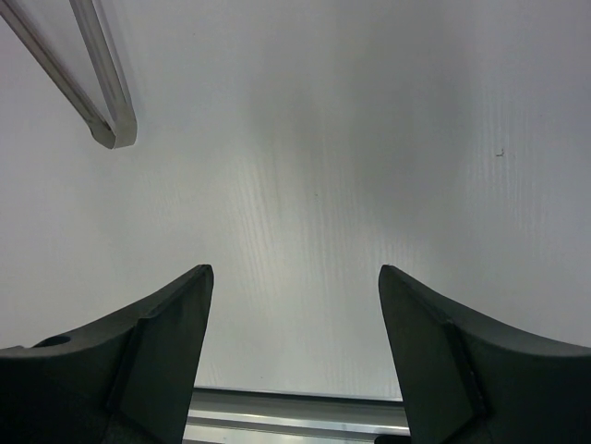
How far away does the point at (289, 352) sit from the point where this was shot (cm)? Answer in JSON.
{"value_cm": 29.8}
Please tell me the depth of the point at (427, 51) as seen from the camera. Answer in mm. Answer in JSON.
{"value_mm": 212}
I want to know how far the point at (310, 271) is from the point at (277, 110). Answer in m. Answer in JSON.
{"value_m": 0.117}
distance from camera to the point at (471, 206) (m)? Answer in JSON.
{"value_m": 0.232}
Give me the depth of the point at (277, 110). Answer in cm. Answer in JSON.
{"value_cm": 24.2}
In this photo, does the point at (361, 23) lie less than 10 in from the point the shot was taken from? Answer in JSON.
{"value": true}
